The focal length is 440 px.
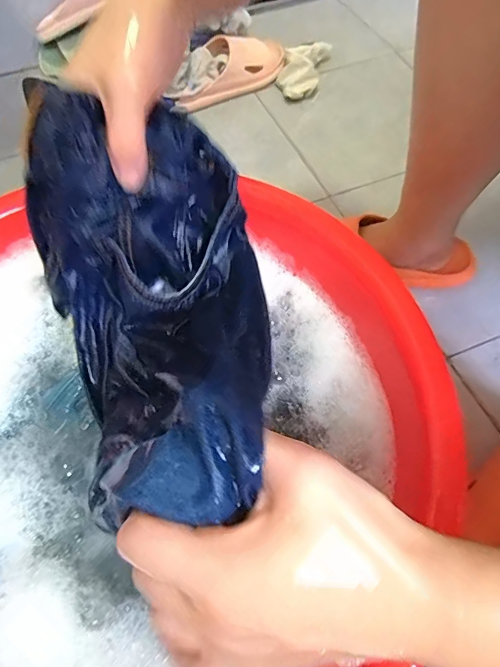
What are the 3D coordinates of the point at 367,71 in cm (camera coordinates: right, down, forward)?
(22.2, -49.4, 82.4)

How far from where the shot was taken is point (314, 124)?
0.766 meters

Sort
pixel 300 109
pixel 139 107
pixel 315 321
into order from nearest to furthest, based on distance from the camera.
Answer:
pixel 139 107 < pixel 315 321 < pixel 300 109

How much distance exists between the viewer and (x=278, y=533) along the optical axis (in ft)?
0.529

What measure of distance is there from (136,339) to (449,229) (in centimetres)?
38.0

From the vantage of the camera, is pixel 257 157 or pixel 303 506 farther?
pixel 257 157

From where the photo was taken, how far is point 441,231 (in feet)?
1.618

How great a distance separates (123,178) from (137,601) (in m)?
0.280

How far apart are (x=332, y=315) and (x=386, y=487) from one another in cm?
16.4

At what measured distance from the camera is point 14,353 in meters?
0.408

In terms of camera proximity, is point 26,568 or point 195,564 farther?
point 26,568

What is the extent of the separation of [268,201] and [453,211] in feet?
0.660

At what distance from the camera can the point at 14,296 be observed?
17.13 inches

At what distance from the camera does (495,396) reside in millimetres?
489

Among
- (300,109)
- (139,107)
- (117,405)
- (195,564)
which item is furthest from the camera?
(300,109)

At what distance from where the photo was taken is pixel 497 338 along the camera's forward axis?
52.5 centimetres

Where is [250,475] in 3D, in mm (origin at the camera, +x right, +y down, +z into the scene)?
(0, 57, 173)

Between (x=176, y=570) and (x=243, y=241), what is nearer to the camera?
(x=176, y=570)

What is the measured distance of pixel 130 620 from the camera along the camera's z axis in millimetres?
290

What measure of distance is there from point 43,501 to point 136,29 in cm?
33.2

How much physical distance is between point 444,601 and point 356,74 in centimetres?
90.0

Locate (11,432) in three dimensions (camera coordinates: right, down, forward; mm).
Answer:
(-204, 85, 374)

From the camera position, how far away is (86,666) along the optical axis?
0.279 m
